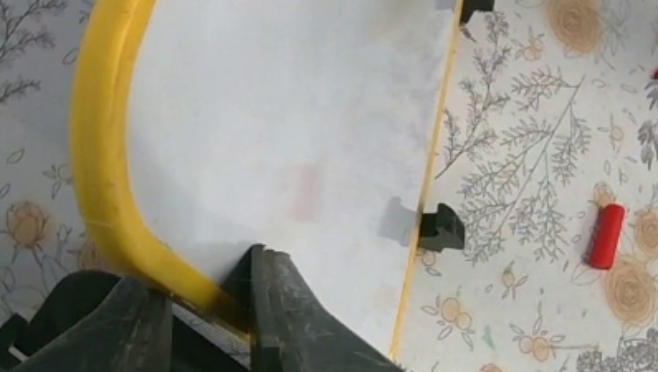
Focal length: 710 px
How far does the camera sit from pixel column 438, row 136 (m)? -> 0.408 m
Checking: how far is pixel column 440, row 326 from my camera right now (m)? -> 0.384 m
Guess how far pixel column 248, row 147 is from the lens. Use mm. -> 142 mm
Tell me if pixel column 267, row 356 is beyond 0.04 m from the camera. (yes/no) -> Yes
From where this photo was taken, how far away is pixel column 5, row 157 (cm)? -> 30.0 cm
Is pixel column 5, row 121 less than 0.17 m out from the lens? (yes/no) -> No
